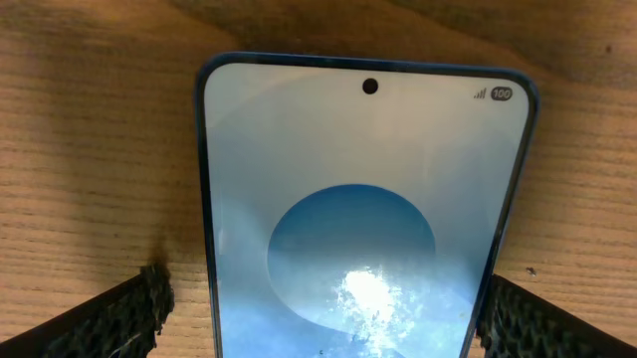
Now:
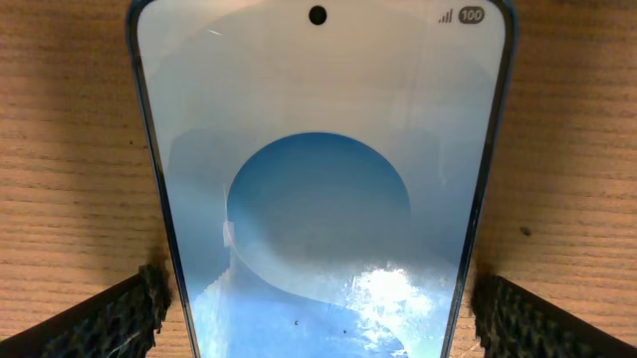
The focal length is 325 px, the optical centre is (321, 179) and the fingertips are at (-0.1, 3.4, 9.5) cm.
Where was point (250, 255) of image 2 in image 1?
[283, 287]
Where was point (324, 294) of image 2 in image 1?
[350, 326]
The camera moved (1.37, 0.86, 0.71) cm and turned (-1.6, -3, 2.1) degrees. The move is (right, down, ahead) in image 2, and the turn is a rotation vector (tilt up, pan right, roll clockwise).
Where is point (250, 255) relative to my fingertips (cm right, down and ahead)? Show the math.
Same point in image 1: (283, 287)
Lens distortion: small
Without the rotation = (283, 287) rotated by (1.6, 3, -2.1) degrees = (304, 278)
Disparity in x = 304 - 250 = 54 px
Pixels from centre = 304 - 321 = -17 px
Depth = (focal length × move right - pixels from centre × move ahead) / disparity = (325 × 1.37 - (-17) × 0.71) / 54 = (445.25 - (-12.07)) / 54 = 457.32 / 54 = 8.5 cm
Right of the camera = (x - centre x) × depth / focal length = (250 - 321) × 8.5 / 325 = -1.9 cm
Down from the camera = (y - centre y) × depth / focal length = (255 - 179) × 8.5 / 325 = 2.0 cm
Offset = (right, down, depth) - fingertips = (-1.9, 2.0, 8.5) - (-0.1, 3.4, 9.5) = (-1.8, -1.4, -1.0) cm
If I closed now, would that point be between the fingertips? maybe
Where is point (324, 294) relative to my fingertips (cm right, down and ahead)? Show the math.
Same point in image 1: (350, 326)
Lens distortion: small
Without the rotation = (350, 326) rotated by (1.6, 3, -2.1) degrees = (372, 315)
Disparity in x = 372 - 324 = 48 px
Pixels from centre = 372 - 321 = 51 px
Depth = (focal length × move right - pixels from centre × move ahead) / disparity = (325 × 1.37 - 51 × 0.71) / 48 = (445.25 - 36.21) / 48 = 409.04 / 48 = 8.5 cm
Right of the camera = (x - centre x) × depth / focal length = (324 - 321) × 8.5 / 325 = 0.1 cm
Down from the camera = (y - centre y) × depth / focal length = (294 - 179) × 8.5 / 325 = 3.0 cm
Offset = (right, down, depth) - fingertips = (0.1, 3.0, 8.5) - (-0.1, 3.4, 9.5) = (0.2, -0.4, -1.0) cm
If I closed now, would that point be between the fingertips? yes
